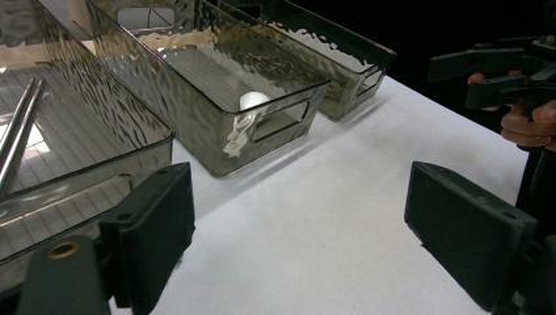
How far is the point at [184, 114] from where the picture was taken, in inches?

10.4 inches

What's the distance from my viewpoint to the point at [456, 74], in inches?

11.9 inches

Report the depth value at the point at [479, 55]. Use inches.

11.3 inches

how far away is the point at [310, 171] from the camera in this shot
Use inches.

12.4 inches

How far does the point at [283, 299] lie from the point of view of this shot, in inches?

8.1 inches

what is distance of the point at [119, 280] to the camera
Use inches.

2.5 inches

